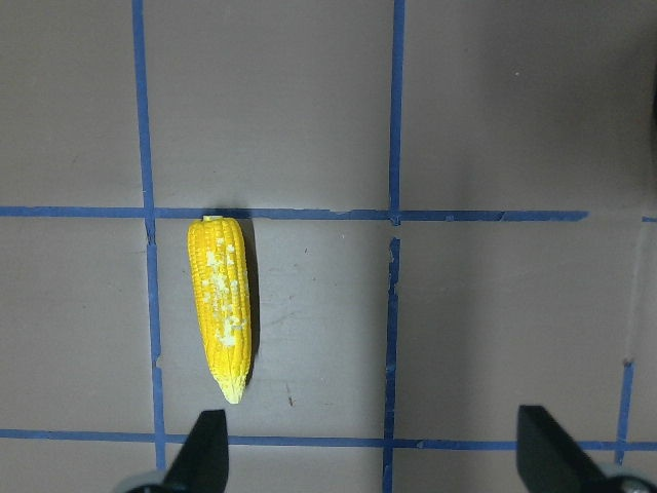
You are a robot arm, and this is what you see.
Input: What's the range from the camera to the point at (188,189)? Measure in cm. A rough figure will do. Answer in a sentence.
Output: Relative to the camera, the point at (188,189) sits at a depth of 46 cm.
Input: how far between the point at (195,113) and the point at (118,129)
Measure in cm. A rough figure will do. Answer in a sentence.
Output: The real-world distance between the point at (195,113) and the point at (118,129) is approximately 8 cm.
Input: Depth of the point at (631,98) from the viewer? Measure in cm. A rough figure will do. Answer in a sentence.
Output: Looking through the camera, the point at (631,98) is about 44 cm away.
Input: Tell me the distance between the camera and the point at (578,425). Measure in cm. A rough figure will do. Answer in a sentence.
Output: The image puts the point at (578,425) at a depth of 49 cm.
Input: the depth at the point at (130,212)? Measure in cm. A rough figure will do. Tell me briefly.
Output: The point at (130,212) is at a depth of 47 cm.
